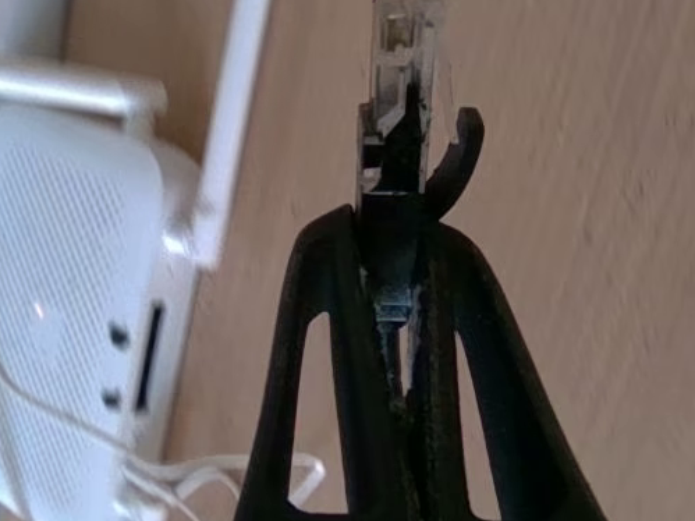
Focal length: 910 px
**Question:** Kindly provide the distance between the spot at pixel (248, 316) and the flat white router seen at (49, 326). Roughly is fine. Tell me briefly.
**Answer:** 10 centimetres or so.

**Question:** What is the true 3D distance from the spot at pixel (24, 502) to the spot at pixel (568, 91)? Roughly is fine. Tell me briefly.
**Answer:** About 32 centimetres, straight-line.

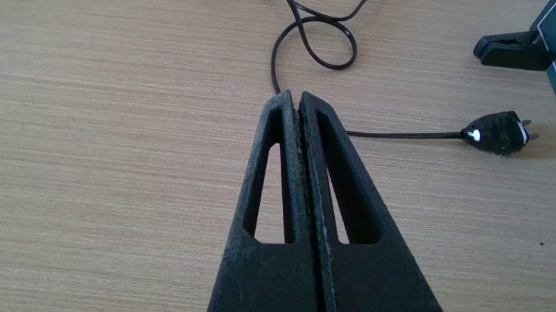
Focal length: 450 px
**Question:** Kindly provide the distance between the spot at pixel (14, 180) and the spot at pixel (466, 203). Roughly is fine. Tell me briefly.
**Answer:** 30 centimetres or so.

**Question:** What is the true 3D distance from the spot at pixel (209, 27) to the spot at pixel (86, 275)? Roughly is fine. Tell me briefly.
**Answer:** About 22 centimetres, straight-line.

